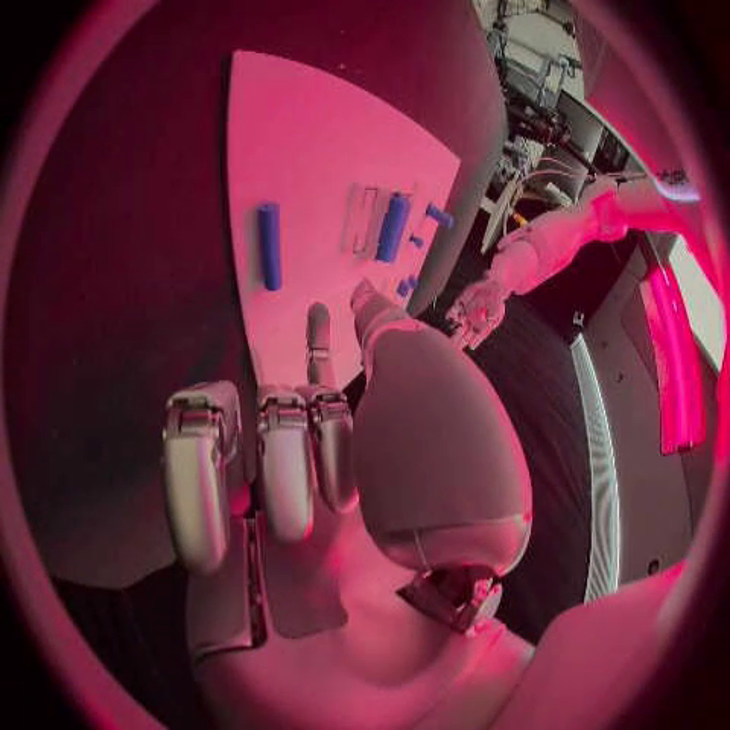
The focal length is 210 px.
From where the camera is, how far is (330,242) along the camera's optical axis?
183 mm

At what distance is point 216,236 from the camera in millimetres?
101

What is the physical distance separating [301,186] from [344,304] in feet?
0.467

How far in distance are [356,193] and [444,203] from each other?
10.57 inches

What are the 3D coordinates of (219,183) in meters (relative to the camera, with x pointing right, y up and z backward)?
(-0.081, 0.083, -0.084)

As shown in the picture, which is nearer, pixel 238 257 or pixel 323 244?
pixel 238 257

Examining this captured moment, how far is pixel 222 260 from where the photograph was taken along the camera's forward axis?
0.113m

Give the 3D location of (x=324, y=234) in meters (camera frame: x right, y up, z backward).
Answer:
(-0.033, 0.094, -0.171)

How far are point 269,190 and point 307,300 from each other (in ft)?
0.330

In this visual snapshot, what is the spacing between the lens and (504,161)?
0.914 m

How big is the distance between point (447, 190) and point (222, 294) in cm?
39.1

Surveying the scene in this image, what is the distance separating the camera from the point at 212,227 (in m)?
0.095

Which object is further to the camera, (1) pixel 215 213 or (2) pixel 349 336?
(2) pixel 349 336

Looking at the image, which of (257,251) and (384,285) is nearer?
(257,251)

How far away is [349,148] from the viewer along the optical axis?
0.439 ft

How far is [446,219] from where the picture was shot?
0.266 m

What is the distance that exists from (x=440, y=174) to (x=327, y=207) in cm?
23.4

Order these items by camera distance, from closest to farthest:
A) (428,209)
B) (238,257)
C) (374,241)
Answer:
(238,257)
(374,241)
(428,209)

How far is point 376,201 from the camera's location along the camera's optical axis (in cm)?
17.9

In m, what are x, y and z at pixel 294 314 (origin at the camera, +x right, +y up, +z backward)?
(-0.066, 0.040, -0.196)

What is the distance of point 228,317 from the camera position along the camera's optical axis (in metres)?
0.140

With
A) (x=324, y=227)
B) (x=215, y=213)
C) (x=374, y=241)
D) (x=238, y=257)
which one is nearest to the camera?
(x=215, y=213)

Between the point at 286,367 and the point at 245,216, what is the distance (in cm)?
14.7
